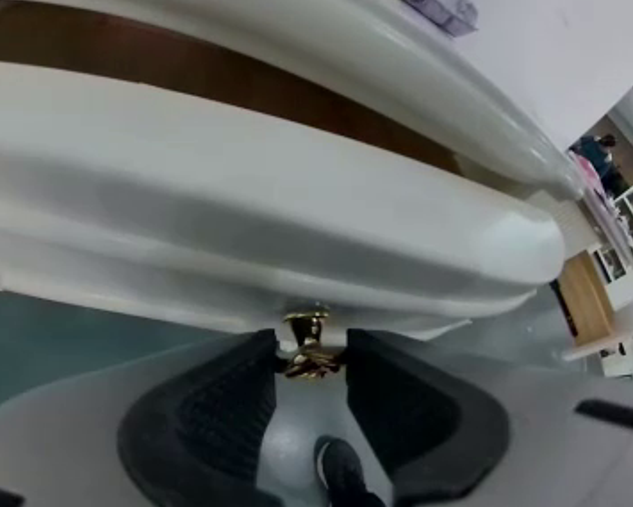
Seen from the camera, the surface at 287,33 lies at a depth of 5.5 cm.
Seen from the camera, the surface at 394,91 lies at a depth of 7.4 cm.
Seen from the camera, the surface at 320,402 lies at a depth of 77.2 cm.
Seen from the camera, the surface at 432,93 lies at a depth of 7.4 cm.
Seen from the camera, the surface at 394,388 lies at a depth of 7.7 cm.
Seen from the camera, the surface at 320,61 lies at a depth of 6.4 cm.
